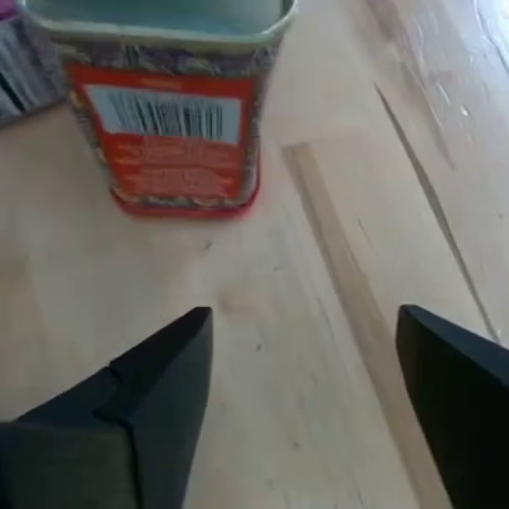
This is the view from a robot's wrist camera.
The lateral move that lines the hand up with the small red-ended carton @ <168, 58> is 2.9 centimeters left.
